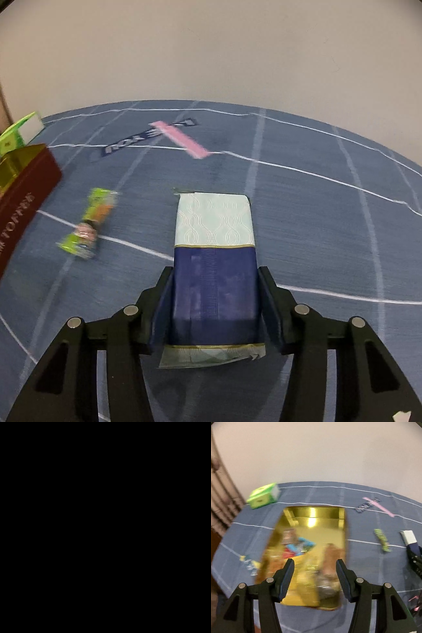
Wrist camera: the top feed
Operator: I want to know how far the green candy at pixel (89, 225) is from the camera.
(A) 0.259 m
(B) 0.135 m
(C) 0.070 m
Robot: B
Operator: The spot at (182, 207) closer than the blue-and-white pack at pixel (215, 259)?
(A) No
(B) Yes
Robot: A
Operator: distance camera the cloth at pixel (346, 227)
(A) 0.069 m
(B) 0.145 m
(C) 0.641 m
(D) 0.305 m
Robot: B
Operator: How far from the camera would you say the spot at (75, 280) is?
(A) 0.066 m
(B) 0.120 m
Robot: B
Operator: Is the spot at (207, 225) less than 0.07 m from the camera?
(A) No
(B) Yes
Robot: A
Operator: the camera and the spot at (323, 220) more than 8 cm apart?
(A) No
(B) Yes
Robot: B
